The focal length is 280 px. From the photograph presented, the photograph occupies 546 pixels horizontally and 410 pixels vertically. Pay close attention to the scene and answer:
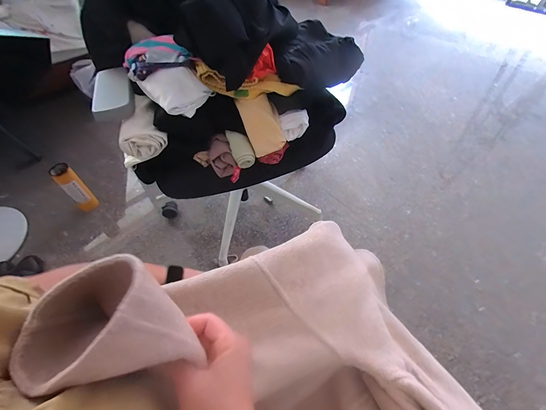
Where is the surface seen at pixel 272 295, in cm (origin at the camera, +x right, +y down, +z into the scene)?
(-0.1, 11.2, 34.4)

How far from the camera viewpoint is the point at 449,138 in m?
1.498

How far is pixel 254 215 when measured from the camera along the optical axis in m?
1.169

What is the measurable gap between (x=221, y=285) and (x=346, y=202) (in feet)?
3.185

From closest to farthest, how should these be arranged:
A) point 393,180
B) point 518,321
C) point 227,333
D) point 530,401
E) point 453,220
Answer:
1. point 227,333
2. point 530,401
3. point 518,321
4. point 453,220
5. point 393,180

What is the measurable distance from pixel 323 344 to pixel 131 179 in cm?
136.9

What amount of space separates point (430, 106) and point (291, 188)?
113.5cm

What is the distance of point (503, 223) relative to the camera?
3.780 ft

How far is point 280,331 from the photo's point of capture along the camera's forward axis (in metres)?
0.329

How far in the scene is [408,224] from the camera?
1.138 m

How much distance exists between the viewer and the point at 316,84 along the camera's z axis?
2.175 feet

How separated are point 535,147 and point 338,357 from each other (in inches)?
73.03

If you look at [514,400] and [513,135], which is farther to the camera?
[513,135]

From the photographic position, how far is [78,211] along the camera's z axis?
3.814ft

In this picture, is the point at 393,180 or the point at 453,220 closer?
the point at 453,220

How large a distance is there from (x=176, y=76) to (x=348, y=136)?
109.4 cm

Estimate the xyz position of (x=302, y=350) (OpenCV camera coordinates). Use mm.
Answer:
(35, 168, 321)

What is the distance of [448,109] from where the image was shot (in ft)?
5.554

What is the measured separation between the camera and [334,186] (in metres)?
1.286

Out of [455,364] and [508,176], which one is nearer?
[455,364]

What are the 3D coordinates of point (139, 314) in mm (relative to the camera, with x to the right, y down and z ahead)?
(-97, 80, 201)

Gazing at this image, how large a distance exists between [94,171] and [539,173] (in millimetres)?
2207

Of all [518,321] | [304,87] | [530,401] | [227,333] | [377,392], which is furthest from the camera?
[518,321]
